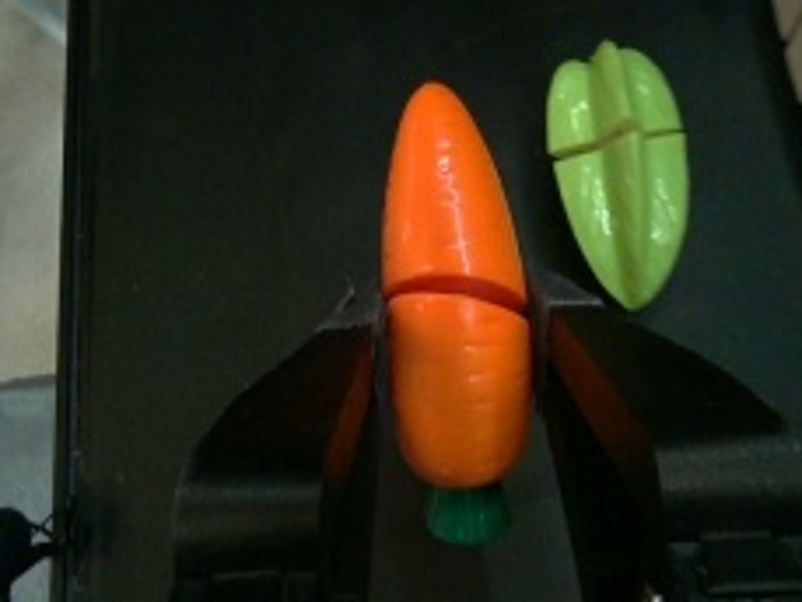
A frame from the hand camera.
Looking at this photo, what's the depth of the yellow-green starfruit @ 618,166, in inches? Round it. approx. 8 inches
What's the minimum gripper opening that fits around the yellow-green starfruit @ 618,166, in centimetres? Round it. approx. 5 centimetres
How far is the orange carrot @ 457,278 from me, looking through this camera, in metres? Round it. approx. 0.12 metres
